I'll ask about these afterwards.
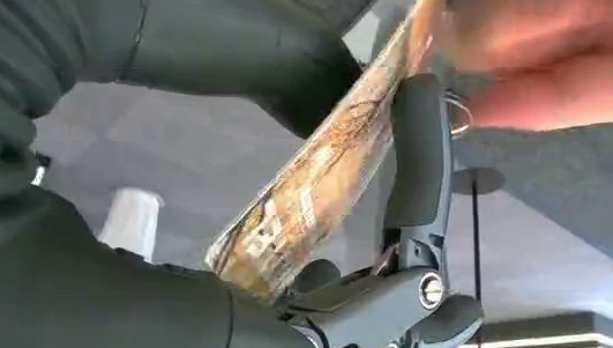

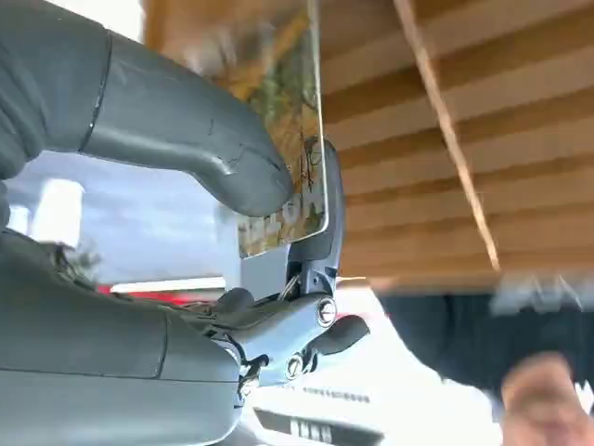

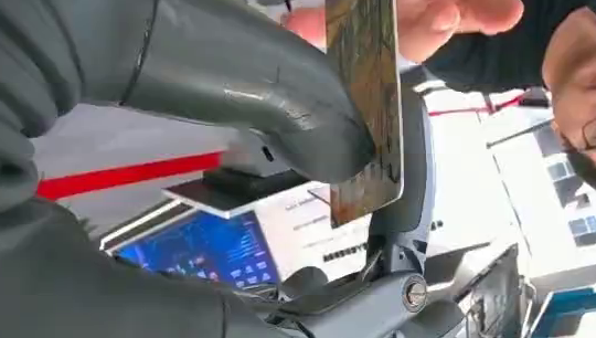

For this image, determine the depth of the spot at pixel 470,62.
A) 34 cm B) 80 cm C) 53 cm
B

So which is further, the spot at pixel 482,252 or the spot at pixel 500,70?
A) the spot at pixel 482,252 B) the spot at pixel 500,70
A

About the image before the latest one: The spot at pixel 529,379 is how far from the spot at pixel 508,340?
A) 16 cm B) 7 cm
B

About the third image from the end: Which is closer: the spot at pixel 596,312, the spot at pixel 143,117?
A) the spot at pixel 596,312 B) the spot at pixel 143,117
B

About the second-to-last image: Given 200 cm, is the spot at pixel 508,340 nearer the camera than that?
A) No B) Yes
B

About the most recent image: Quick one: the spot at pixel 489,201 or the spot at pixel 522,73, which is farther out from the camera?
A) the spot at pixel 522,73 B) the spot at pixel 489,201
B

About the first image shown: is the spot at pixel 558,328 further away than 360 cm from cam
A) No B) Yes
B

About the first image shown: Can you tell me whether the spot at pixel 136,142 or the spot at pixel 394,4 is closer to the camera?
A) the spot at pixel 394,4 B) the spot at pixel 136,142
A

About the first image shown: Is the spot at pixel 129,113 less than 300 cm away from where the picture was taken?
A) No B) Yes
B

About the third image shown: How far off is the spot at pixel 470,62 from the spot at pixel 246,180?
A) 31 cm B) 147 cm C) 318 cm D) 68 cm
D

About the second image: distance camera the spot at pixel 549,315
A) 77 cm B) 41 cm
A

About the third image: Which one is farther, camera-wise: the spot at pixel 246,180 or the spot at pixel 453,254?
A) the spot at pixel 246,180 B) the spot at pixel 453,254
B

